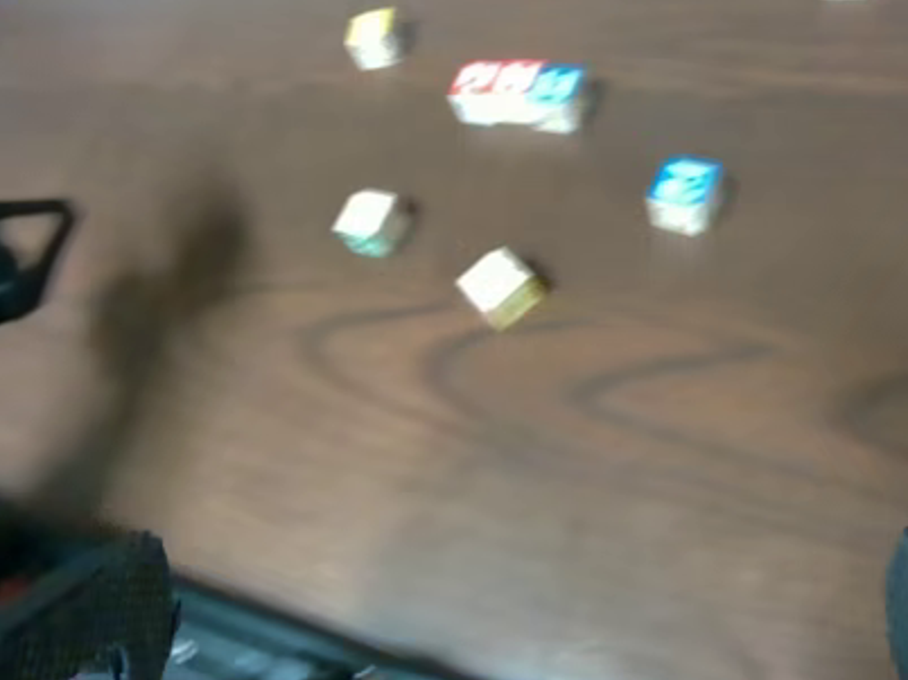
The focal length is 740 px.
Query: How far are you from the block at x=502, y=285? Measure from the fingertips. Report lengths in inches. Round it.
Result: It's 13 in.
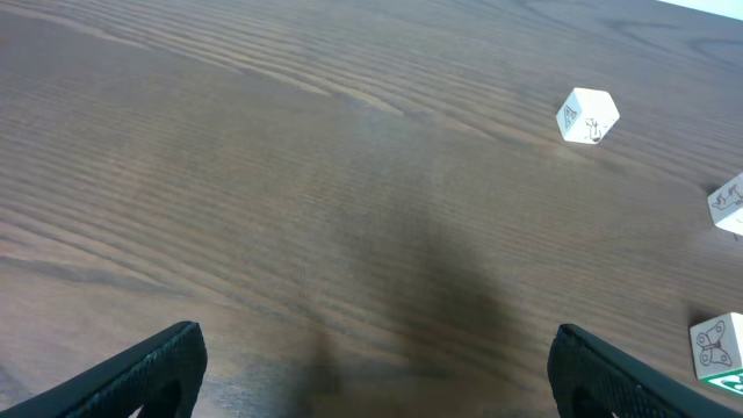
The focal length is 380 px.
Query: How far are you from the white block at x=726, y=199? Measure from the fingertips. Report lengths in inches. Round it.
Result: It's 12 in.
